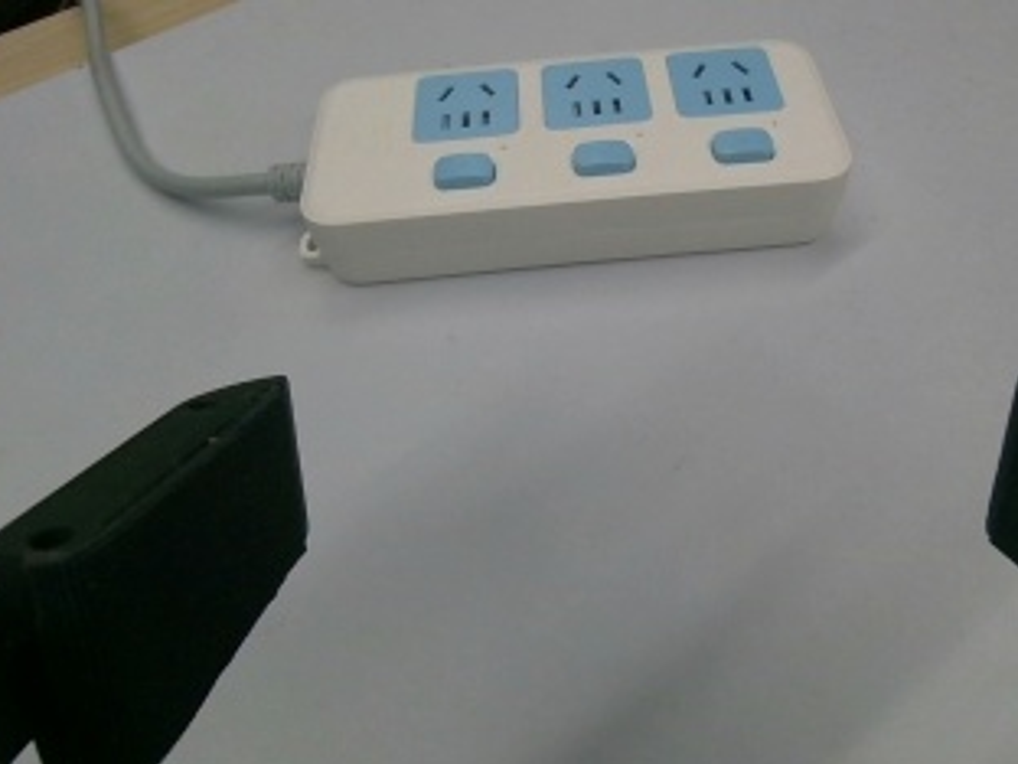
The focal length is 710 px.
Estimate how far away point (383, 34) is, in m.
0.307
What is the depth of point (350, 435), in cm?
20.1
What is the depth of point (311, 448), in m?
0.200
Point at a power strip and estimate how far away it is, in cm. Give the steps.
Location: (654, 155)
Edges: (305, 186), (844, 136)
Size in the image = sqrt((844 - 305)^2 + (186 - 136)^2) = 541 px
Actual size ≈ 16.7 cm
Distance from the camera = focal length * actual size / size in the image = 710 * 16.7 / 541 = 21.9 cm
